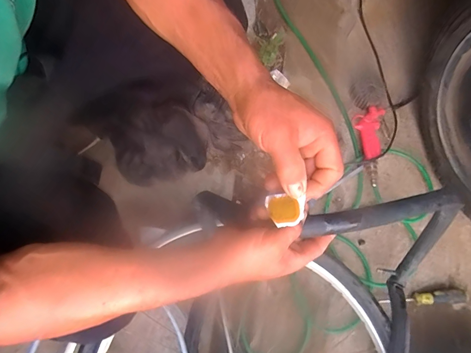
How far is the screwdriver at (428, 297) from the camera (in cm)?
64.6
